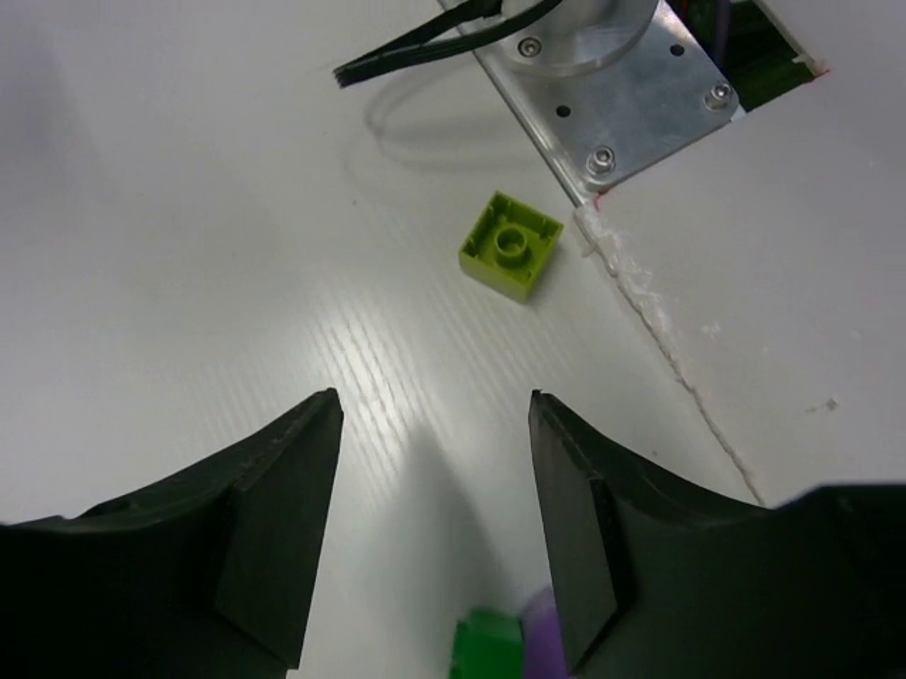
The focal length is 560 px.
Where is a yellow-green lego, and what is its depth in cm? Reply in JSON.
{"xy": [507, 248], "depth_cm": 23.5}
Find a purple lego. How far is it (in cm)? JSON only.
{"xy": [542, 616], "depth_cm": 20.0}
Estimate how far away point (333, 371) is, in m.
0.236
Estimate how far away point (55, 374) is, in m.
0.242
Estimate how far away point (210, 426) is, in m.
0.234
